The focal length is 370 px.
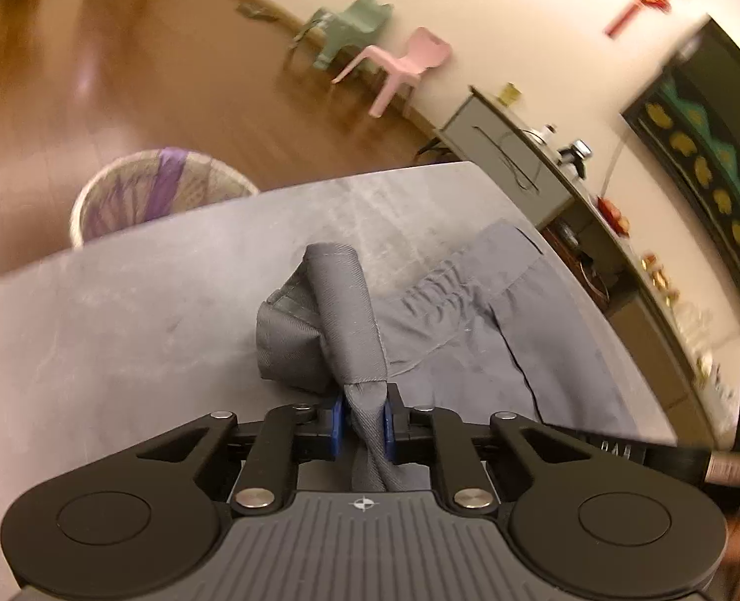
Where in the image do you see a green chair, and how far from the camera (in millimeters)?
(353,25), 1770 millimeters

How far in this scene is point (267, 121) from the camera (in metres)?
1.30

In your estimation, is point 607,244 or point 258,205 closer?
point 258,205

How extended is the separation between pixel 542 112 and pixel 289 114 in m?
1.24

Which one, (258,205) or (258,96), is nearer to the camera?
(258,205)

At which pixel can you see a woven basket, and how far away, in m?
(155, 189), 0.487 m

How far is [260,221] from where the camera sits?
0.25 meters

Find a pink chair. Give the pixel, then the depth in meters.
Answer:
(403,65), 1.727 meters

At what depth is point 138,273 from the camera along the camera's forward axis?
0.17 metres

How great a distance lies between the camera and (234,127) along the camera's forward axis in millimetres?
1176

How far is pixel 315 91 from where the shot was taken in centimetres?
166.0

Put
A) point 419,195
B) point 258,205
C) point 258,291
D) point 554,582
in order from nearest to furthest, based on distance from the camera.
point 554,582 → point 258,291 → point 258,205 → point 419,195

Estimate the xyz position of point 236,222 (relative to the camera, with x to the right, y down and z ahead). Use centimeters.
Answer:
(-8.9, -5.3, 23.5)

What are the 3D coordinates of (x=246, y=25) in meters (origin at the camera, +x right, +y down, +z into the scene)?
(-0.798, -1.802, 1.851)

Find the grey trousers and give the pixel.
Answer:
(339,313)

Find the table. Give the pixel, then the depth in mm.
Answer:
(145, 298), 170 mm

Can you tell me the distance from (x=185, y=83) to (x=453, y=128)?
119.7cm

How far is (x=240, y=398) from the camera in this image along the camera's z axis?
6.75 inches

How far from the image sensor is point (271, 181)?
43.67 inches

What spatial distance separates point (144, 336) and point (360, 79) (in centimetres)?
232.5

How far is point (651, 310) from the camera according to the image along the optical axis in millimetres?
1300

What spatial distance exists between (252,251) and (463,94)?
2.01 metres
